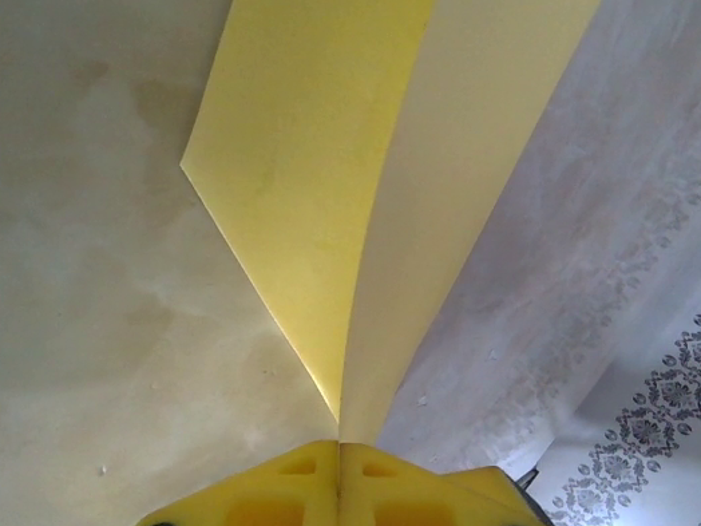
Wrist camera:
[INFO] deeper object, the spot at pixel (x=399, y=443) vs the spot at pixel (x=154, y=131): the spot at pixel (x=399, y=443)
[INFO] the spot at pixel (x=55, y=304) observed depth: 7.6 centimeters
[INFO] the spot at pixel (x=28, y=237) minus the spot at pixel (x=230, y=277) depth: -3.1 centimeters
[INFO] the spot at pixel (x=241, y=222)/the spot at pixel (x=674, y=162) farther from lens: the spot at pixel (x=674, y=162)
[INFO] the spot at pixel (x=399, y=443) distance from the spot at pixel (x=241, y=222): 16.3 centimeters
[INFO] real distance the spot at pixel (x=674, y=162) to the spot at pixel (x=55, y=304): 31.5 centimeters
